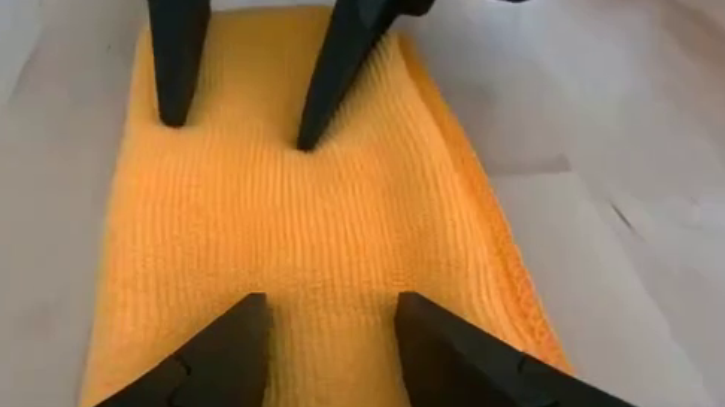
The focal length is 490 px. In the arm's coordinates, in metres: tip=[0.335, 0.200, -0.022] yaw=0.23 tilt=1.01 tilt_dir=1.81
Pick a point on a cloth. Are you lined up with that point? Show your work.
Cloth: at (358, 221)
Spot straight below the gripper: (340, 311)
Offset right in the image ~ 0.006 m
Offset up in the image ~ 0.025 m
Image right, in the arm's axes = (cos(yaw), sin(yaw)) = (cos(0.23), sin(0.23)) = (0.974, 0.228)
Image up, in the arm's axes = (-sin(yaw), cos(yaw)) = (-0.228, 0.974)
Move = offset right * image right + offset up * image up = 0.006 * (0.974, 0.228) + 0.025 * (-0.228, 0.974) = (0.000, 0.026) m
New position = tip + move = (0.335, 0.200) + (0.000, 0.026) = (0.335, 0.226) m
Distance to move = sqrt(0.000**2 + 0.026**2) = 0.026 m
Lined up (within 0.02 m)? 0.026 >= 0.02, so no
